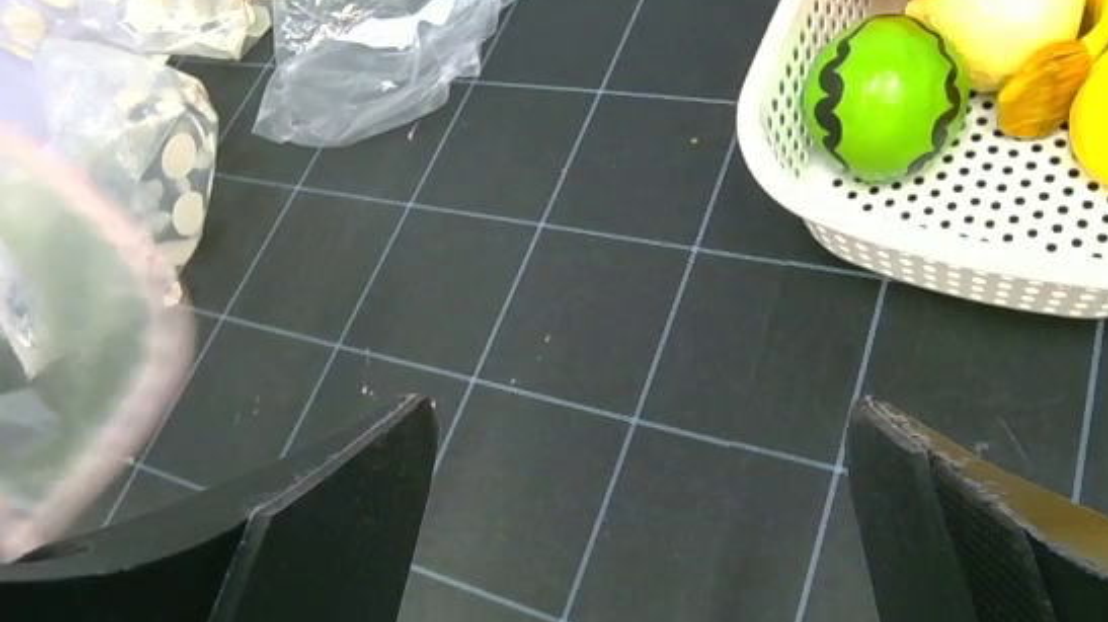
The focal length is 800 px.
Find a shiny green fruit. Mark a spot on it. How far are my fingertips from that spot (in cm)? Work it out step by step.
Where the fingertips would meet: pixel (636, 425), depth ≈ 14.9 cm
Shiny green fruit: pixel (884, 98), depth ≈ 37.8 cm
Ahead = object depth - fingertip depth = 37.8 - 14.9 = 22.9 cm
Right of the fingertips ≈ 11.4 cm
Down from the fingertips ≈ -12.8 cm
Total distance = √(ahead² + right² + down²) = √(22.9² + 11.4² + (-12.8)²) = 28.6 cm
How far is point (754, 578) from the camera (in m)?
0.372
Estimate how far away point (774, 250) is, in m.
0.447
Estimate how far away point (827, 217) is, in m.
0.348
